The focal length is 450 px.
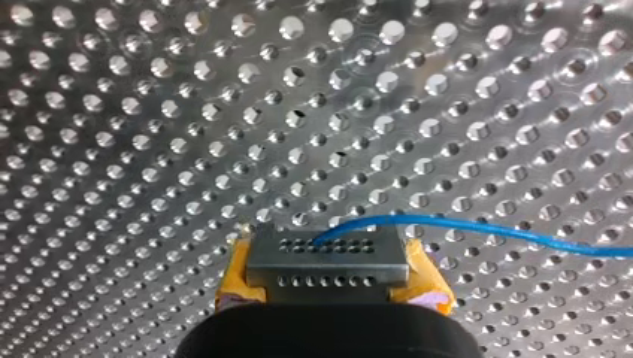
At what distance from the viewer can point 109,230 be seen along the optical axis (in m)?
0.27

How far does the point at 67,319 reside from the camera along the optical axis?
1.111 ft

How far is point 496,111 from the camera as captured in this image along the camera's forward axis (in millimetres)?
188

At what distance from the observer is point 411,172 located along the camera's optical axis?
0.21 metres

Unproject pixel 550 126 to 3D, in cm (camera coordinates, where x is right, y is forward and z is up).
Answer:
(9.6, 18.8, 2.7)

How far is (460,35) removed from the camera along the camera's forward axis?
172mm

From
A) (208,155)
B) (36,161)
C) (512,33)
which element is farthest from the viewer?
(36,161)

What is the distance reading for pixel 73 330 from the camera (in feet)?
1.13

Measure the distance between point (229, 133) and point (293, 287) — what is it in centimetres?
11.8

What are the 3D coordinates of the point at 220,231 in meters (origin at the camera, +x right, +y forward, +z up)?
(-0.056, 0.256, -0.023)

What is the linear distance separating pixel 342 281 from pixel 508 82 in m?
0.12

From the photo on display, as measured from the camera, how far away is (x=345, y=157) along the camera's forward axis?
0.21 meters

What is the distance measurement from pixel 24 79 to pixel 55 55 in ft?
0.08

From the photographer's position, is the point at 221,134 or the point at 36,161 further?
the point at 36,161

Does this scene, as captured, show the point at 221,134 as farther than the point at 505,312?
No

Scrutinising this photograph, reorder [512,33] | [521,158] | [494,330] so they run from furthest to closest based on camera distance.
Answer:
1. [494,330]
2. [521,158]
3. [512,33]

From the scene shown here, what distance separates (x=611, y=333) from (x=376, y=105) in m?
0.19

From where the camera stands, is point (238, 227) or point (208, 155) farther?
point (238, 227)

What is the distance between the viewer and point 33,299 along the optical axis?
0.33m

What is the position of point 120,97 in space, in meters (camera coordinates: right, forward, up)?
(-0.094, 0.214, 0.045)

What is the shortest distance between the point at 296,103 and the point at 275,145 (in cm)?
2.5

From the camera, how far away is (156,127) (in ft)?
0.73

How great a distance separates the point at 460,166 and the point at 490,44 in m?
0.06
